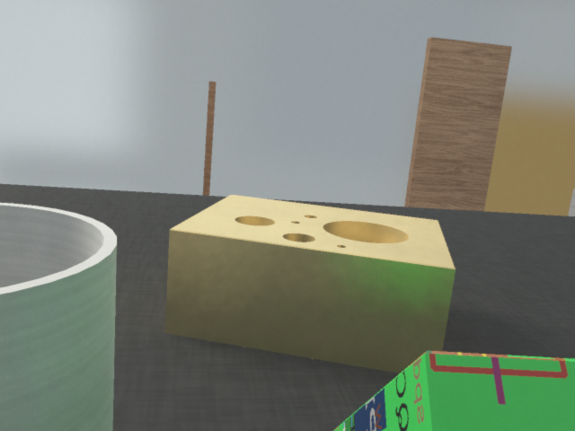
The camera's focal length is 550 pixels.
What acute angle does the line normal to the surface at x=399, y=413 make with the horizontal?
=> 0°
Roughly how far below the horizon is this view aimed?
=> 13°
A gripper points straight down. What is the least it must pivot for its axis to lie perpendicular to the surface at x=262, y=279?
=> 90°
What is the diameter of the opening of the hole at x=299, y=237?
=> 1.6 cm
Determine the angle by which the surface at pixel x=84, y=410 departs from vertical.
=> 0°
